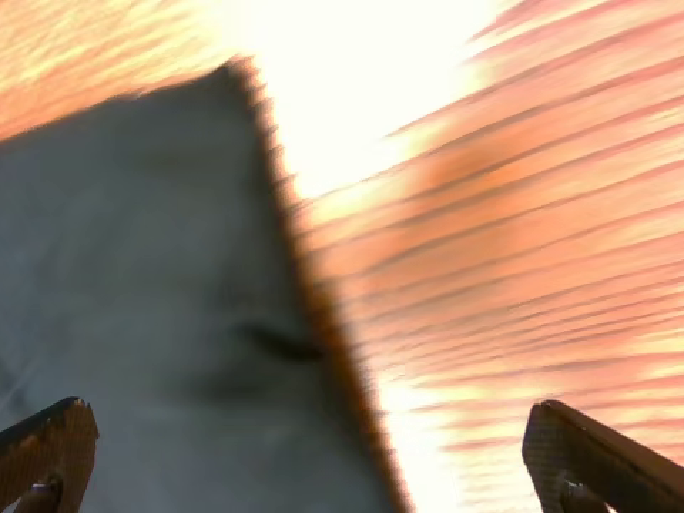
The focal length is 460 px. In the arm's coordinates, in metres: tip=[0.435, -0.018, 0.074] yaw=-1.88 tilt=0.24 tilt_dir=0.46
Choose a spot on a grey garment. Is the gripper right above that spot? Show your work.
Grey garment: pixel (77, 270)
Spot straight below the gripper: (346, 294)
Error right in the picture ~ -0.113 m
Error up in the picture ~ 0.003 m
Picture right, in the arm's axes = (cos(yaw), sin(yaw)) = (cos(-1.88), sin(-1.88)) = (-0.304, -0.953)
Picture up, in the arm's axes = (-sin(yaw), cos(yaw)) = (0.953, -0.304)
Move = error right * picture right + error up * picture up = -0.113 * (-0.304, -0.953) + 0.003 * (0.953, -0.304) = (0.037, 0.107) m
New position = tip + move = (0.435, -0.018) + (0.037, 0.107) = (0.472, 0.089) m
Distance to move = sqrt(0.037**2 + 0.107**2) = 0.113 m
Lined up (within 0.02 m)? 0.113 >= 0.02, so no
